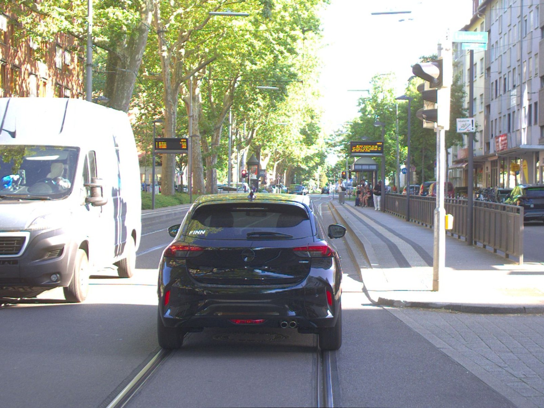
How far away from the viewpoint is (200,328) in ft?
32.6

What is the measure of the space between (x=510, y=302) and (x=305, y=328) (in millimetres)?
4849

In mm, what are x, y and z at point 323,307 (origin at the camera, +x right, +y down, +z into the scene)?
(436, 881, 9943)

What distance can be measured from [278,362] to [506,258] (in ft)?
38.1

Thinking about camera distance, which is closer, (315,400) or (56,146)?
(315,400)

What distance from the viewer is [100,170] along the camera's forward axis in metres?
15.6

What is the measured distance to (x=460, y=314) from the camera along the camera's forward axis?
13670 mm

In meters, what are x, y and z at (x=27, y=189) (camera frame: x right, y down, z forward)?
(-3.13, -0.18, 14.96)

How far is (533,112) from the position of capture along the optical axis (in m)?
71.5

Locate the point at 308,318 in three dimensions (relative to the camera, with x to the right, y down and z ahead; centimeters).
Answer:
(31, 96, 986)

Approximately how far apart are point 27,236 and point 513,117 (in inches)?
2699

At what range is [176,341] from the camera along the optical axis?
10202 millimetres

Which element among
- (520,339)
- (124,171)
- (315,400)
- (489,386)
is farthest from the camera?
(124,171)

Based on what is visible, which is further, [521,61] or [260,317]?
[521,61]

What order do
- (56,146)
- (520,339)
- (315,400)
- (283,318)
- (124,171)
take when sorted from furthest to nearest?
(124,171), (56,146), (520,339), (283,318), (315,400)

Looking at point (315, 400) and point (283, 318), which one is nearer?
point (315, 400)

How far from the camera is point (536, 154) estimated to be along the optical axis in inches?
2807

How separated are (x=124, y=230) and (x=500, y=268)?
20.8ft

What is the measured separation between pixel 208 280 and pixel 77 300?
545cm

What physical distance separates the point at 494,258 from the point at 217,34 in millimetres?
54621

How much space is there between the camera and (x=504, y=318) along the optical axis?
528 inches

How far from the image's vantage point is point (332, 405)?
27.3 feet

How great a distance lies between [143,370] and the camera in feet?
32.3
